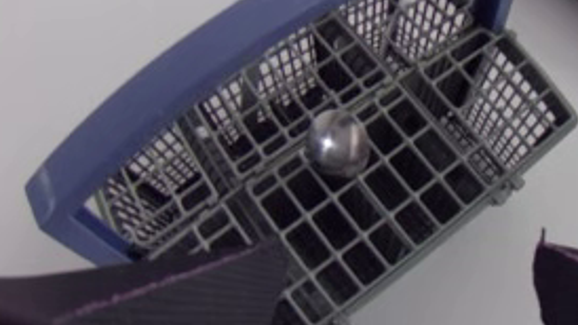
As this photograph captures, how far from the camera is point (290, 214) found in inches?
8.77

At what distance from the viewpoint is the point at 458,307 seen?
296mm

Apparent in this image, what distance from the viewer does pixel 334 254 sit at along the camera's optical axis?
0.20 m

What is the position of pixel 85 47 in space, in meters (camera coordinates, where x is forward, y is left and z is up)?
(0.414, 0.197, 0.101)

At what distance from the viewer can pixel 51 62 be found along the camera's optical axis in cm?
41.6

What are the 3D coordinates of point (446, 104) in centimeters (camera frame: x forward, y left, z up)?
(21.8, -7.4, 2.8)

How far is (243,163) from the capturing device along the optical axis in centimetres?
22.3

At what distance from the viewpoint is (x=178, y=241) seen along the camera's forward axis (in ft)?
0.70

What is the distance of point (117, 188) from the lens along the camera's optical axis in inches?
9.00

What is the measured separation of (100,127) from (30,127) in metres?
0.32

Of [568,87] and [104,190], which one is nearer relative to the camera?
[104,190]

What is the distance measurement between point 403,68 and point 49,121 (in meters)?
0.32

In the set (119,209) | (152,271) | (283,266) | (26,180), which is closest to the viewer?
(152,271)

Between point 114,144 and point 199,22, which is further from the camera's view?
point 199,22

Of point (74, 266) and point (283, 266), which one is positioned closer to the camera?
point (283, 266)

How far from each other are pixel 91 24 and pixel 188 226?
0.30 meters

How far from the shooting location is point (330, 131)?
0.20 meters

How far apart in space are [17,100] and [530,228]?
0.46m

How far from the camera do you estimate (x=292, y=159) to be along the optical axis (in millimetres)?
218

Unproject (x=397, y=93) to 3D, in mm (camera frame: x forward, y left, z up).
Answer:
(225, -52, 33)

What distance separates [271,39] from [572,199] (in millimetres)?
280

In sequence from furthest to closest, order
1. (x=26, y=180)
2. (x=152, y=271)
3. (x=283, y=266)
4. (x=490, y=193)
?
(x=26, y=180)
(x=490, y=193)
(x=283, y=266)
(x=152, y=271)
